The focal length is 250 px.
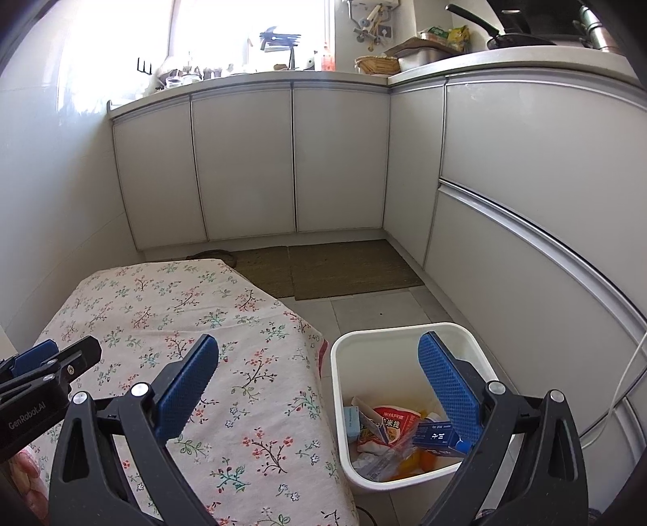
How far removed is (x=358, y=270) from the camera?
978mm

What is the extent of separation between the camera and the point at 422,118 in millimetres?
657

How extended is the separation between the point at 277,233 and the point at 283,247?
8.3 cm

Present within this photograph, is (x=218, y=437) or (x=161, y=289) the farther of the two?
(x=161, y=289)

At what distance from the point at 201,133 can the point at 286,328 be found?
0.853 metres

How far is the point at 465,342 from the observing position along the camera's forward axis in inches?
12.85

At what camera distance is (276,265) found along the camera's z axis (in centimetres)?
101.6

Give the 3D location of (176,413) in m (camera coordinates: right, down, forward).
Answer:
(-0.048, 0.049, 0.063)

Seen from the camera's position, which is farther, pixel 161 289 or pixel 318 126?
pixel 318 126

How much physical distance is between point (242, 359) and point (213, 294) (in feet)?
0.551

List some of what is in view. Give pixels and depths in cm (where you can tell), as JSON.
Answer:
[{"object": "trash", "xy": [388, 429], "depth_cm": 36.6}, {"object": "bin", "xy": [344, 389]}]

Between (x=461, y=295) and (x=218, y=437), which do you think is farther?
(x=461, y=295)

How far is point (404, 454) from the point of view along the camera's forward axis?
0.335 m

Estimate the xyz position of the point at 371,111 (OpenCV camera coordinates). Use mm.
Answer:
(214, -633, 853)

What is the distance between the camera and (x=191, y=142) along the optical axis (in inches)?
31.57

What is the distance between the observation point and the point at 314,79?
75.6 cm

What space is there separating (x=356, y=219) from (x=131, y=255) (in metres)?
1.075

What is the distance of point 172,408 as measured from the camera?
0.062 metres
